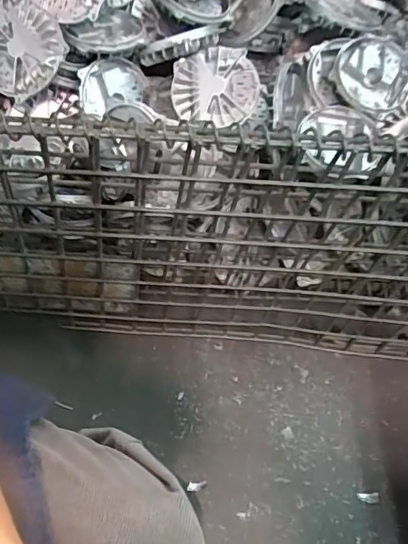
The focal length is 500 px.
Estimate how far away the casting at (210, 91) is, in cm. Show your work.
Edges: (170, 86), (261, 86)
Actual size ≈ 11.2 cm
Size in the image = 261 − 170 = 91 px
Depth = focal length × actual size / size in the image = 500 × 11.2 / 91 = 61.5 cm
